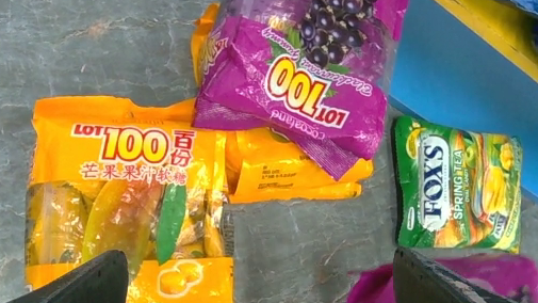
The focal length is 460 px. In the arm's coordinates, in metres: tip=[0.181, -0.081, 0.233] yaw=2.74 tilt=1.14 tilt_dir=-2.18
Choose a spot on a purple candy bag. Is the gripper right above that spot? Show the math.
Purple candy bag: at (305, 35)
Where the gripper would land: (159, 282)
Gap right in the image ≈ 0.081 m
Gap up in the image ≈ 0.164 m
Image right, in the arm's axes = (cos(yaw), sin(yaw)) = (cos(2.74), sin(2.74)) = (-0.920, 0.391)
Image up, in the arm's axes = (-sin(yaw), cos(yaw)) = (-0.391, -0.920)
Move = gap right × image right + gap up × image up = 0.081 × (-0.920, 0.391) + 0.164 × (-0.391, -0.920) = (-0.139, -0.119) m
Target = tip + move = (0.181, -0.081) + (-0.139, -0.119) = (0.042, -0.200) m
Distance to move = √((-0.139)² + (-0.119)²) = 0.183 m
Lined up (within 0.02 m)? 0.183 ≥ 0.02, so no
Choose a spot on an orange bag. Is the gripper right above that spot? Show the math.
Orange bag: at (126, 182)
Where the gripper would land: (159, 282)
Gap right in the image ≈ -0.025 m
Gap up in the image ≈ 0.061 m
Image right, in the arm's axes = (cos(yaw), sin(yaw)) = (cos(2.74), sin(2.74)) = (-0.920, 0.391)
Image up, in the arm's axes = (-sin(yaw), cos(yaw)) = (-0.391, -0.920)
Move = gap right × image right + gap up × image up = -0.025 × (-0.920, 0.391) + 0.061 × (-0.391, -0.920) = (-0.001, -0.066) m
Target = tip + move = (0.181, -0.081) + (-0.001, -0.066) = (0.180, -0.147) m
Distance to move = √((-0.001)² + (-0.066)²) = 0.066 m
Lined up (within 0.02 m)? 0.066 ≥ 0.02, so no
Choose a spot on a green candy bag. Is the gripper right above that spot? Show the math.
Green candy bag: at (458, 164)
Where the gripper would land: (159, 282)
Gap right in the image ≈ 0.312 m
Gap up in the image ≈ 0.124 m
Image right, in the arm's axes = (cos(yaw), sin(yaw)) = (cos(2.74), sin(2.74)) = (-0.920, 0.391)
Image up, in the arm's axes = (-sin(yaw), cos(yaw)) = (-0.391, -0.920)
Move = gap right × image right + gap up × image up = 0.312 × (-0.920, 0.391) + 0.124 × (-0.391, -0.920) = (-0.336, 0.008) m
Target = tip + move = (0.181, -0.081) + (-0.336, 0.008) = (-0.155, -0.073) m
Distance to move = √((-0.336)² + 0.008²) = 0.336 m
Lined up (within 0.02 m)? 0.336 ≥ 0.02, so no
